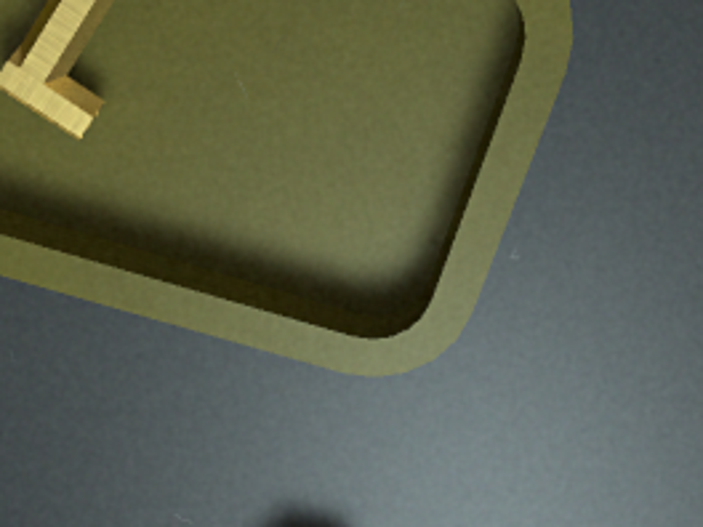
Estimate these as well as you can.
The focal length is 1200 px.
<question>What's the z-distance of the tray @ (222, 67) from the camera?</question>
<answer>About 0.19 m.</answer>
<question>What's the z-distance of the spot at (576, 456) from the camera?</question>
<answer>About 0.22 m.</answer>
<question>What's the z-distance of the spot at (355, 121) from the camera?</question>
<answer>About 0.19 m.</answer>
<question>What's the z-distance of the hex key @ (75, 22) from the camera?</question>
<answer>About 0.18 m.</answer>
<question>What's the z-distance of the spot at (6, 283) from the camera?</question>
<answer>About 0.21 m.</answer>
